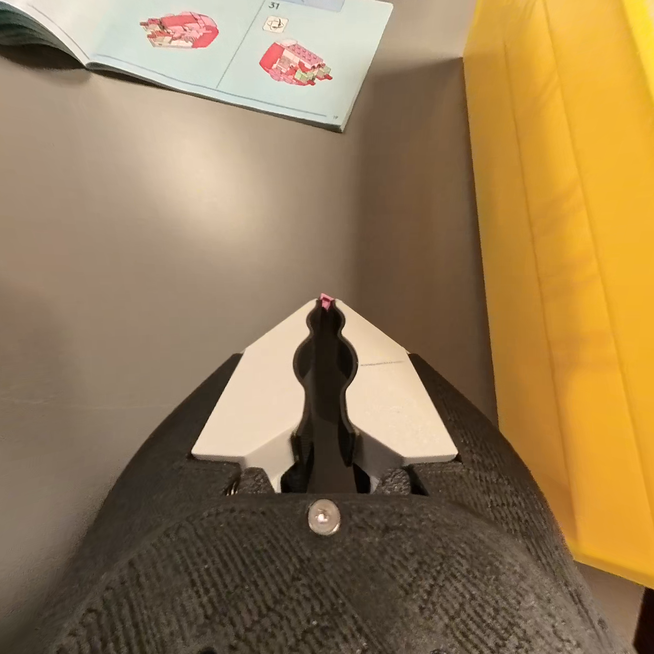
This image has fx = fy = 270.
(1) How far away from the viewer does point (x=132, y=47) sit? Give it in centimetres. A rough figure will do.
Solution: 20 centimetres.
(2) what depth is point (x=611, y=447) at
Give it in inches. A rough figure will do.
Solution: 3 inches.
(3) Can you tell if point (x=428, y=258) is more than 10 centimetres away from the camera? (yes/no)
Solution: Yes.
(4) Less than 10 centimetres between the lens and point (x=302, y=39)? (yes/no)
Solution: No.
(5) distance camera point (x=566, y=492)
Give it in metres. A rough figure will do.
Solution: 0.08 metres.
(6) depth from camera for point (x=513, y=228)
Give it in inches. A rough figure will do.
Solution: 5 inches.
